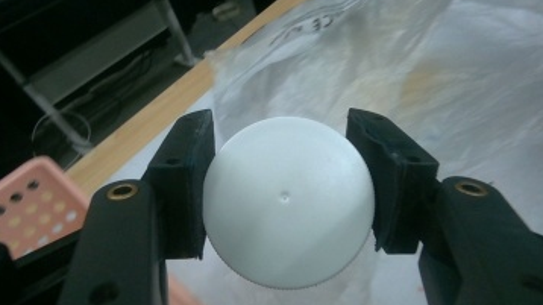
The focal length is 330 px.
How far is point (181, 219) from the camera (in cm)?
8.3
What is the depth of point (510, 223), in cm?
6.5
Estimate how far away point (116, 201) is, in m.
0.074
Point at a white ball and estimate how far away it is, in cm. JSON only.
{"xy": [290, 188], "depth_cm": 8.8}
